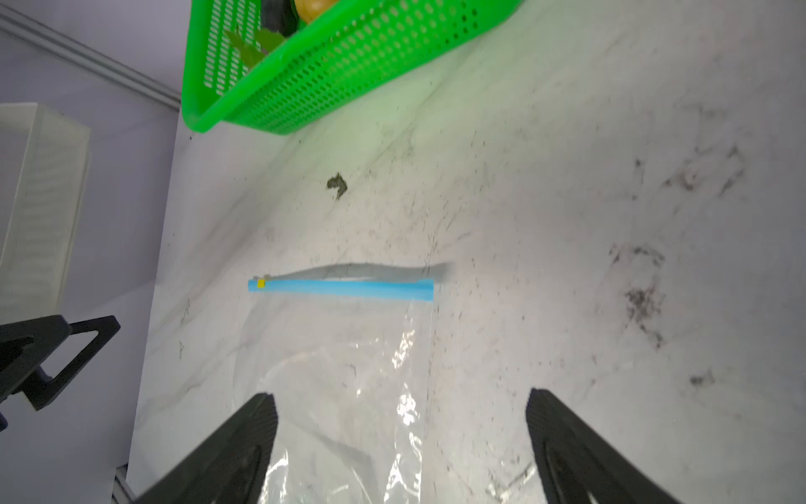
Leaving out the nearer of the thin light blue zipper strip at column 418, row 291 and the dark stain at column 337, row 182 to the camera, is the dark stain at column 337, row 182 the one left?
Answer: yes
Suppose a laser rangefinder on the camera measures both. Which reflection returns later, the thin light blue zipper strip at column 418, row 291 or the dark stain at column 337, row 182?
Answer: the dark stain
